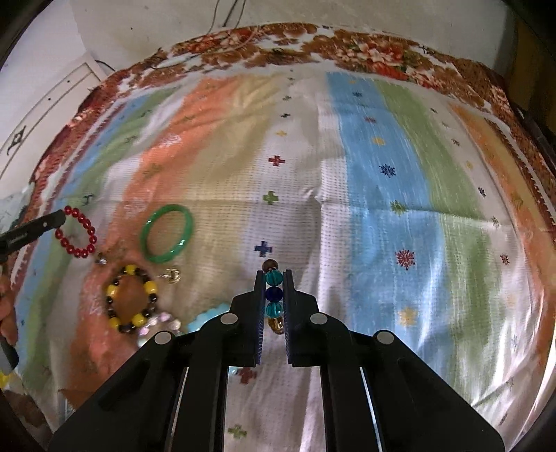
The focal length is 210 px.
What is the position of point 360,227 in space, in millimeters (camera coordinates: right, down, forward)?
(83, -1, 204)

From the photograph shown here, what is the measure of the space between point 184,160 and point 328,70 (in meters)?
0.416

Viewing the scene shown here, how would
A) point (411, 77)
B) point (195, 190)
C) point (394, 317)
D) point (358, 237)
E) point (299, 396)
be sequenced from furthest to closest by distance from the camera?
point (411, 77), point (195, 190), point (358, 237), point (394, 317), point (299, 396)

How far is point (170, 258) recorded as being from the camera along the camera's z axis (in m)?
0.205

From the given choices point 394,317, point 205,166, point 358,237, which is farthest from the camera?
point 205,166

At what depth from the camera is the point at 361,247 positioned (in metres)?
0.194

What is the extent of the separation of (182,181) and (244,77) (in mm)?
338

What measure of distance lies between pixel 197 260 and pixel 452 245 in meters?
0.282

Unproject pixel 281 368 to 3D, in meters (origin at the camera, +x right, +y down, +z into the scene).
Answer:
(0.004, 0.114, 0.147)

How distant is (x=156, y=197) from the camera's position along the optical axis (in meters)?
0.252

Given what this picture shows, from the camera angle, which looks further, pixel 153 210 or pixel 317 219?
pixel 153 210

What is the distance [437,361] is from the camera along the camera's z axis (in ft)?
0.425

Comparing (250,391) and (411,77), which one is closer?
(250,391)

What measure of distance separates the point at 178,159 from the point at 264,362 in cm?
28.7

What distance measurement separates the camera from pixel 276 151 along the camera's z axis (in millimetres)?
265

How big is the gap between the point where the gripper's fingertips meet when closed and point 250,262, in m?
0.072

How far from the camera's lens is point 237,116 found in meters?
0.326

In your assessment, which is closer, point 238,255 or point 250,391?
point 250,391

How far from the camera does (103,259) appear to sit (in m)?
0.209

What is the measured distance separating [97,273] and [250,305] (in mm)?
251

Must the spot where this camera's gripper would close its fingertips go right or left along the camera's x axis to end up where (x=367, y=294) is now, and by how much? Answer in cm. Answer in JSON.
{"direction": "right", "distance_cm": 8.0}

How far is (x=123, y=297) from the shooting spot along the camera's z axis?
7.32 inches

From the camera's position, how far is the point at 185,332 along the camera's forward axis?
0.546 feet

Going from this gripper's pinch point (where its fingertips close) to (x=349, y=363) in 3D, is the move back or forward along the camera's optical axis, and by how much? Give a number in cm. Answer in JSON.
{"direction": "back", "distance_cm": 7.9}

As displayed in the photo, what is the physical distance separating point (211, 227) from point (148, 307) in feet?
0.357

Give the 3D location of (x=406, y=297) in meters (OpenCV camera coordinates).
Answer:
(0.121, 0.065, 0.166)

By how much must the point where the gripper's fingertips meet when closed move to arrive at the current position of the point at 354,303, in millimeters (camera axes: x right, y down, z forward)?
(66, 29, 41)
